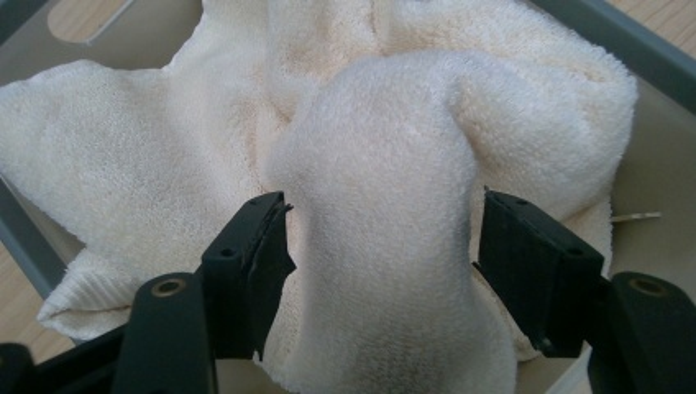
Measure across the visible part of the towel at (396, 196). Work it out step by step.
Real size ≈ 21.3 cm
Edges: (27, 196), (608, 196)
Size in the image = 608 − 27 = 581 px
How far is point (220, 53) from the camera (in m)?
0.18
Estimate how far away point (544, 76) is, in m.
0.11
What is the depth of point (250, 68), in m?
0.17
